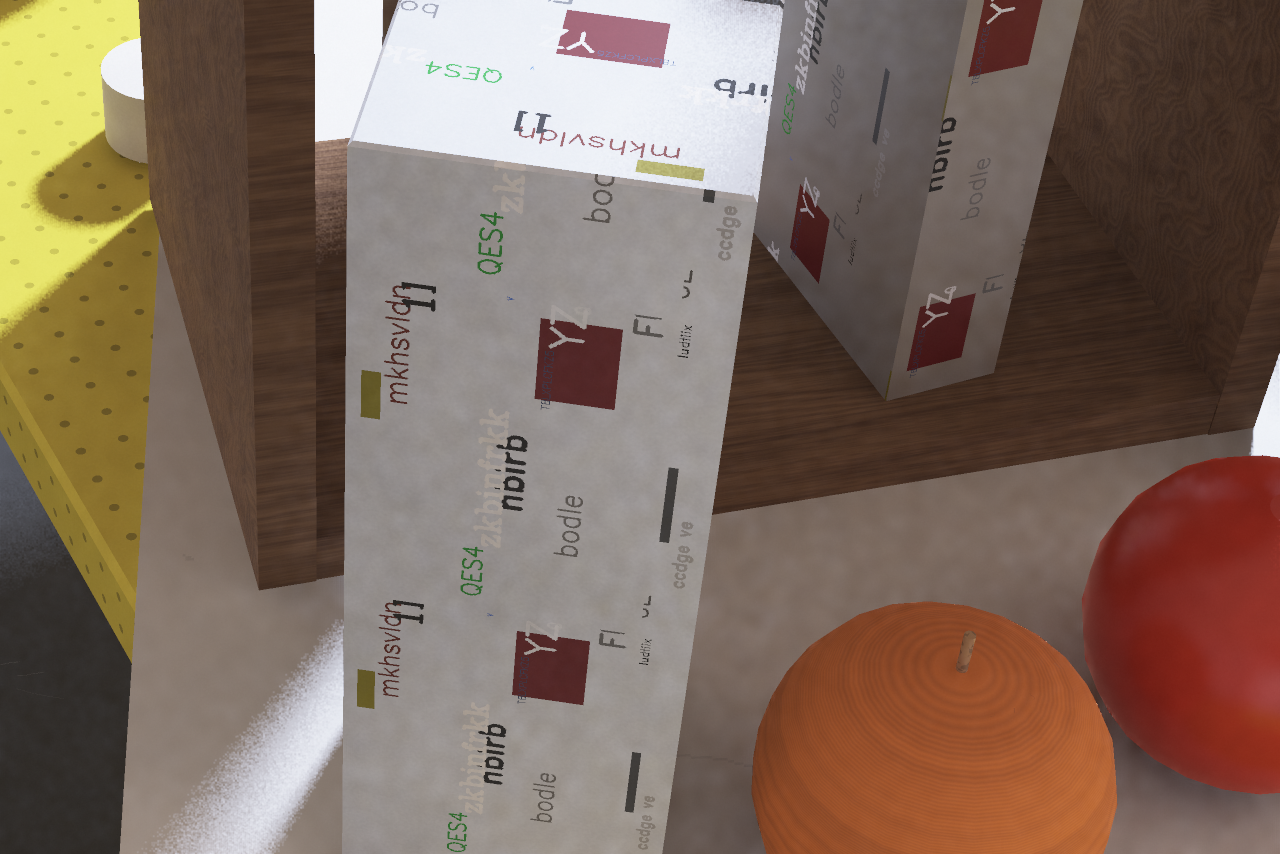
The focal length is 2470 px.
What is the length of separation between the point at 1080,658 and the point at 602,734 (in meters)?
0.160

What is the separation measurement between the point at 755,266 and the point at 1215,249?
12.7 centimetres

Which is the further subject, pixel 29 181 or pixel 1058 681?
pixel 29 181

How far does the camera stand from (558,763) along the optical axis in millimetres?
518

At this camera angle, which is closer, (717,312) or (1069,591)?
(717,312)

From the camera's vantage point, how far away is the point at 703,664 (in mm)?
606

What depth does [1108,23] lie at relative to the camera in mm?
706

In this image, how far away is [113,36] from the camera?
787mm

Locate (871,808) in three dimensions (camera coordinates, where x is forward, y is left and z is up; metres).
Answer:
(0.502, -0.047, -0.078)

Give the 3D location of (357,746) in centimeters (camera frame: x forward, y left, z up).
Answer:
(52.2, 6.0, -6.7)

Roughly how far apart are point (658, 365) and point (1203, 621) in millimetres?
169

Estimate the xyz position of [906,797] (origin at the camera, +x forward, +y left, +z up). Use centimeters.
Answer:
(50.0, -5.4, -7.5)

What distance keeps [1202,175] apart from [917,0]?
0.116 metres

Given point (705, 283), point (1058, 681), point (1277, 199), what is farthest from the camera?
point (1277, 199)

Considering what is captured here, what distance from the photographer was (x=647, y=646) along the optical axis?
491 mm

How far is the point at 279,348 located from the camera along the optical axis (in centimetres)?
56.1

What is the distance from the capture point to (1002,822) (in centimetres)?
50.0

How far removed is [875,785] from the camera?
0.502m

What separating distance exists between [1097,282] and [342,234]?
0.216 m

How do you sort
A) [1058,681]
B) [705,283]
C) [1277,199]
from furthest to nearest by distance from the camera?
[1277,199]
[1058,681]
[705,283]

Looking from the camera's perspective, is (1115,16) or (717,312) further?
(1115,16)

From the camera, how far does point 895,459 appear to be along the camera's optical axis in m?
0.653

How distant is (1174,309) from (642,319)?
0.980 ft
